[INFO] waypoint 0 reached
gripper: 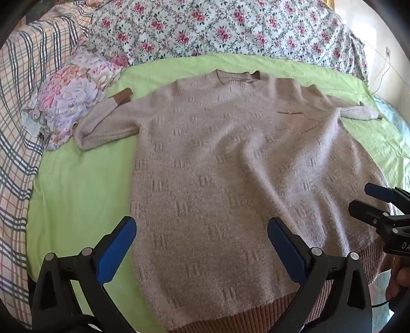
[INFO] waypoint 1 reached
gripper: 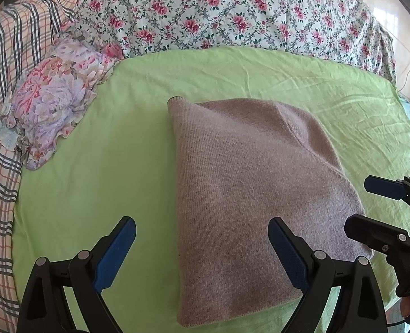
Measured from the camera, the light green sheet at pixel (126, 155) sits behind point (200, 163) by 9 cm.
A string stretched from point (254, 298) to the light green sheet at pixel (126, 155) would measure 27 cm.
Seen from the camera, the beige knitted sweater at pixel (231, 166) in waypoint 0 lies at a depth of 23 cm.
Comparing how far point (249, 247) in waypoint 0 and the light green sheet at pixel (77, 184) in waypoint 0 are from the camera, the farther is the light green sheet at pixel (77, 184) in waypoint 0.
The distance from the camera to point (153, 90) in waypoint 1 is 36 cm.
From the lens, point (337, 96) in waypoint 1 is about 35 cm away.
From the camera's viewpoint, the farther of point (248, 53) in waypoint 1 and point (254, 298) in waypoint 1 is point (248, 53) in waypoint 1.
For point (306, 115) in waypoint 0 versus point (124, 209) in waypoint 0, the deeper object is point (306, 115) in waypoint 0.
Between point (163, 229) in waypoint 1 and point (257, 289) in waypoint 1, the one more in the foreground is point (257, 289) in waypoint 1.
